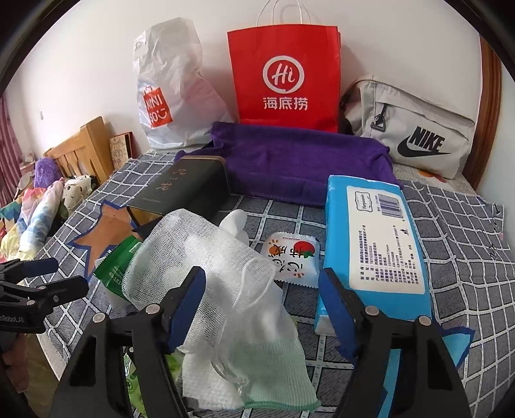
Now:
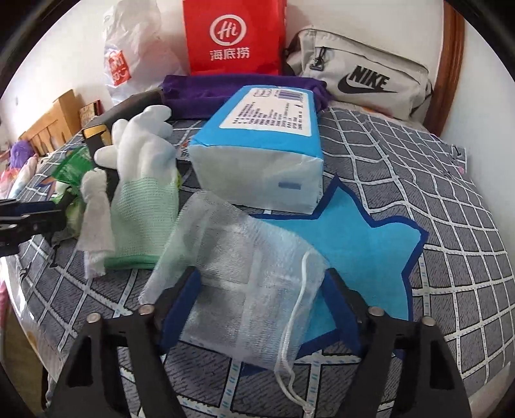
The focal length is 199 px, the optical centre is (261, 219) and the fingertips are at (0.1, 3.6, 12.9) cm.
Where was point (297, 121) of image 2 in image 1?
[412, 268]
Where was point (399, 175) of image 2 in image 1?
[462, 279]
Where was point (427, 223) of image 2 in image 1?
[475, 321]
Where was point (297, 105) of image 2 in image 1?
[403, 231]
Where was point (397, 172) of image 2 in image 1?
[461, 275]
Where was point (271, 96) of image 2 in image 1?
[375, 212]
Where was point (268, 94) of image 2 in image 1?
[370, 206]
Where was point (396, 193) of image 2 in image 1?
[460, 302]
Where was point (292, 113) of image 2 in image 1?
[405, 252]
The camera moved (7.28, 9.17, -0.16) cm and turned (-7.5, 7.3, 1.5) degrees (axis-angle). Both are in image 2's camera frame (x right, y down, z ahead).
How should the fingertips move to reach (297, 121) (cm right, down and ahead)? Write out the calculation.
Same point in image 1: (412, 268)
Lens distortion: too large to triangulate
Depth ≈ 13.4 cm
Right of the camera ≈ 2.7 cm
Down from the camera ≈ -7.3 cm
From the fingertips = (right, down, depth) - fingertips = (2.7, -7.3, 13.4) - (0.1, 3.6, 12.9) = (2.6, -10.9, 0.5) cm
Between the fingers? no
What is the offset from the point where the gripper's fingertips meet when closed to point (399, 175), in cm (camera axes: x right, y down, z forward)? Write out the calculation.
Same point in image 1: (462, 279)
Lens distortion: too large to triangulate
Depth ≈ 17.5 cm
Right of the camera ≈ 15.0 cm
Down from the camera ≈ -4.8 cm
From the fingertips = (right, down, depth) - fingertips = (15.0, -4.8, 17.5) - (0.1, 3.6, 12.9) = (14.9, -8.4, 4.6) cm
Between the fingers? no
